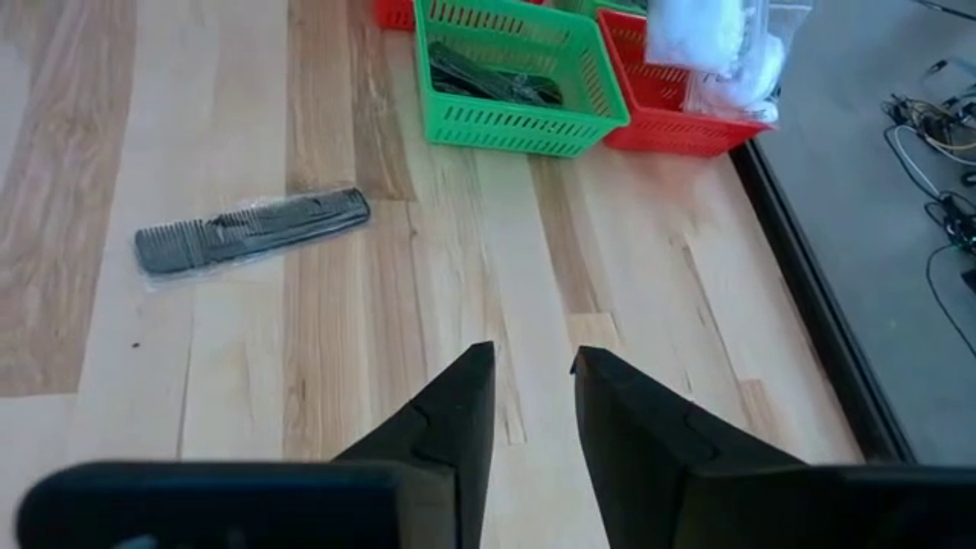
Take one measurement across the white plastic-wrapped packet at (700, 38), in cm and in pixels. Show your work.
Real size ~ 9.2 cm
Opposite edges: (648, 38), (755, 38)
Apparent size = 755 - 648 = 107 px
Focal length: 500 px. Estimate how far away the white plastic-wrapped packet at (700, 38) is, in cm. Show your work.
Distance from the camera = focal length * real size / apparent size = 500 * 9.2 / 107 = 43.0 cm
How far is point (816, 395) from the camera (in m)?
0.382
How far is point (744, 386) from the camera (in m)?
0.362
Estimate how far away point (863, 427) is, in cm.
37.4
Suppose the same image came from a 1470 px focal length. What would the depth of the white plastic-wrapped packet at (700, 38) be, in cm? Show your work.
Distance from the camera = focal length * real size / apparent size = 1470 * 9.2 / 107 = 126.4 cm
